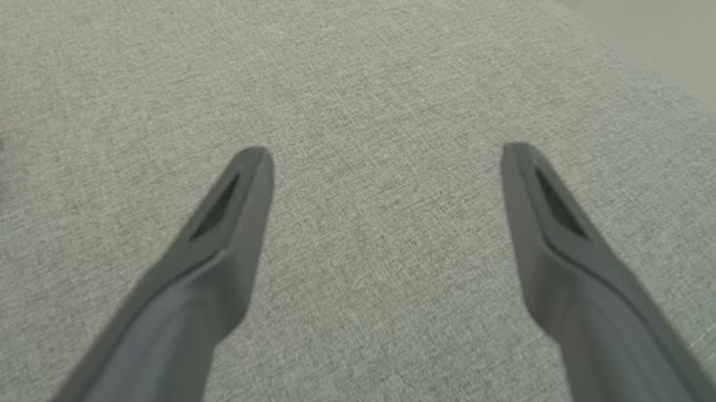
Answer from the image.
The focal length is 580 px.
Range to the point at <157, 162>? No need to be exact.
23 centimeters

Based on this photo, what's the distance between the point at <522, 168> and the point at <429, 111>? No need to be exact.
15 centimeters

Work out how far the point at <298, 123> is from the camera's viewpoint. No need to be exact.
25 centimeters

